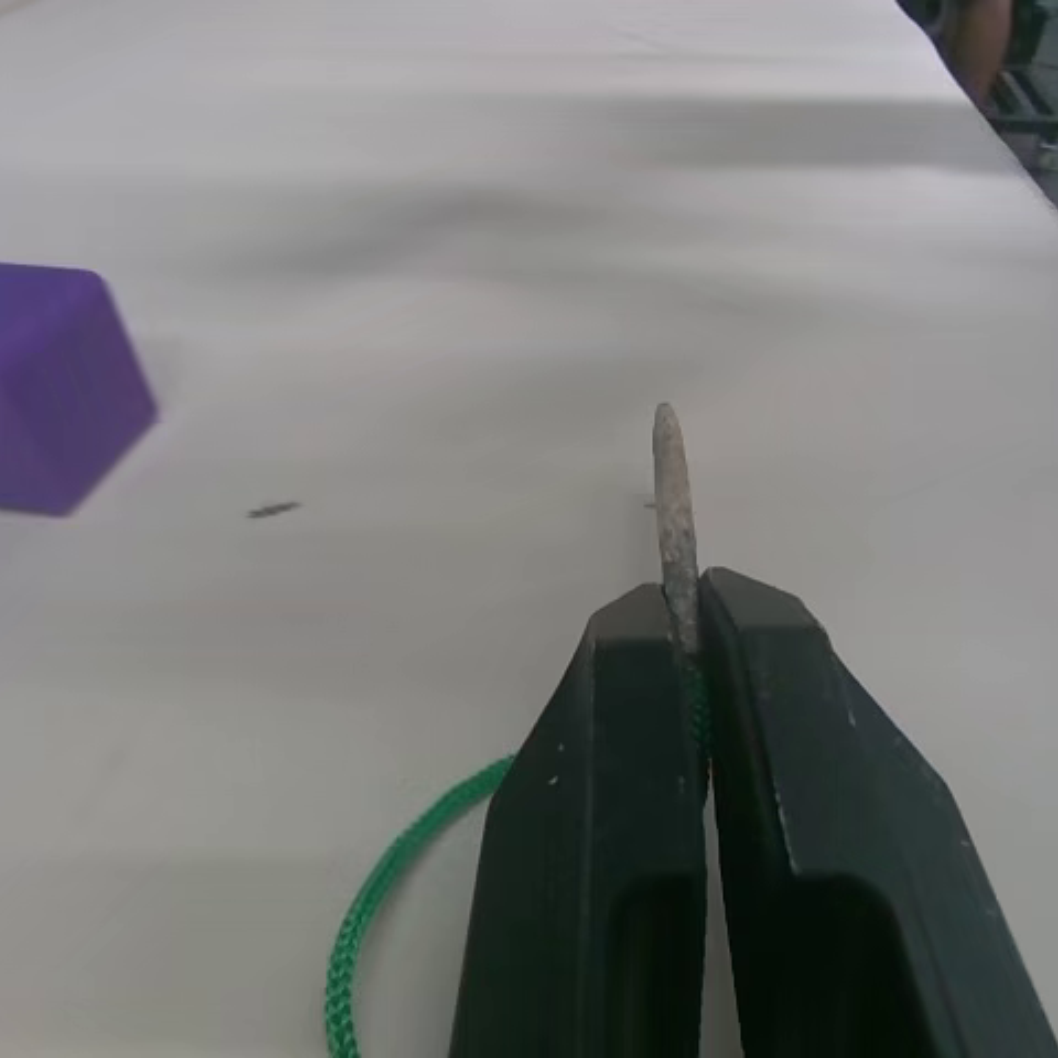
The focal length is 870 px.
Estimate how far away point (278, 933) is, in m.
0.090
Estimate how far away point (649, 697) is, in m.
0.071
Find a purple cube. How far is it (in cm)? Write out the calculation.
Location: (27, 397)
Endpoints: (29, 267), (29, 510)
Apparent size = 510 − 267 = 243 px
True size ≈ 3.9 cm
Depth = focal length × true size ÷ apparent size = 870 × 3.9 ÷ 243 = 14.0 cm
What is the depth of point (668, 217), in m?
0.225
